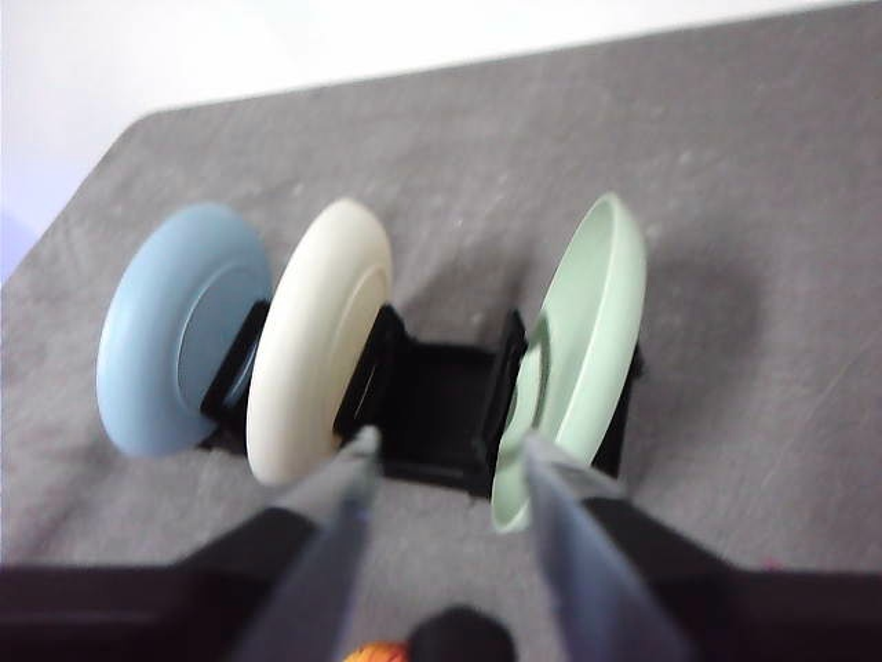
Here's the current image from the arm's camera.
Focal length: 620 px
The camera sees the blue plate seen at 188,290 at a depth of 39.1 centimetres.
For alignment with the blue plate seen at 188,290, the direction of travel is left.
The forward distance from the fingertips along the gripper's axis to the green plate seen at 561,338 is 28.5 centimetres.
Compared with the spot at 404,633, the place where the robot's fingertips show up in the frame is higher.
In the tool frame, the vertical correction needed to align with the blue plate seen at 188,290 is 4.6 centimetres down.
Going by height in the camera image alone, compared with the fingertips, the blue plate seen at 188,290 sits higher.
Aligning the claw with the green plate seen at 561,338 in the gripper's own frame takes 7.7 centimetres right and 9.0 centimetres down.
